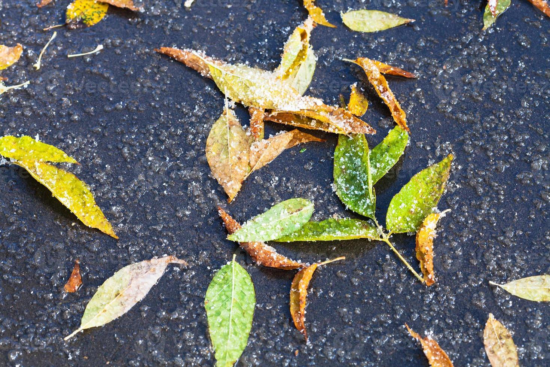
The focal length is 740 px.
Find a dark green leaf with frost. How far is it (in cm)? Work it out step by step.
Location: (333, 231)
Edge pixels: (275, 240), (375, 228)
Span in pixels = √((375 - 275)² + (240 - 228)²) = 101 px
Actual span ≈ 5.3 cm
Depth = focal length × actual span / span in pixels = 740 × 5.3 / 101 = 38.8 cm
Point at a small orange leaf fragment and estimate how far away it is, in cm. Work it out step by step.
Location: (259, 247)
Edge pixels: (217, 211), (290, 269)
Span in pixels = √((290 - 217)² + (269 - 211)²) = 93 px
Actual span ≈ 4.9 cm
Depth = focal length × actual span / span in pixels = 740 × 4.9 / 93 = 39.0 cm
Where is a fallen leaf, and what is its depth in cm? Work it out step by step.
Location: (122, 292)
Edge pixels: (64, 338), (172, 255)
Span in pixels = √((172 - 64)² + (338 - 255)²) = 136 px
Actual span ≈ 7.0 cm
Depth = focal length × actual span / span in pixels = 740 × 7.0 / 136 = 38.1 cm
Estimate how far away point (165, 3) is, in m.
0.475
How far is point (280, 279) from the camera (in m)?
0.382
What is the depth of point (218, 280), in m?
0.379
